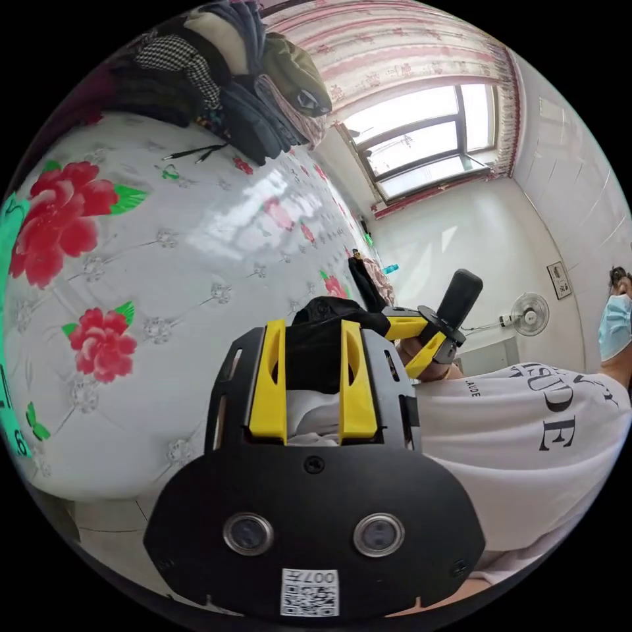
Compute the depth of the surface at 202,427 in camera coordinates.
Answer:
0.160 metres
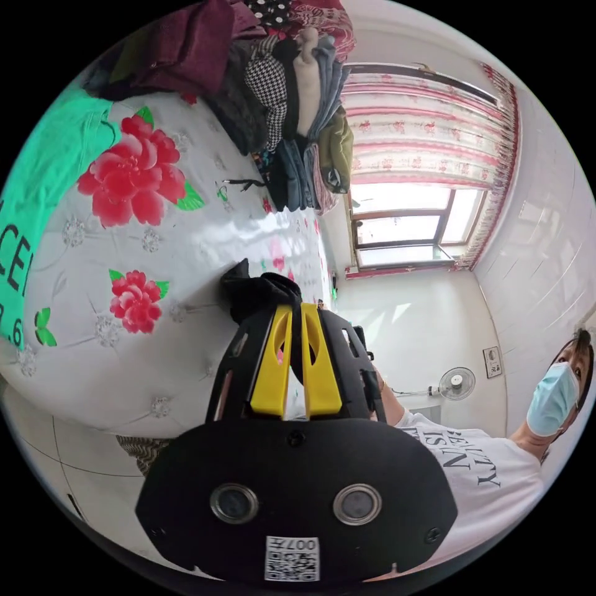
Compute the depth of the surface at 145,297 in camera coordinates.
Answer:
0.164 metres
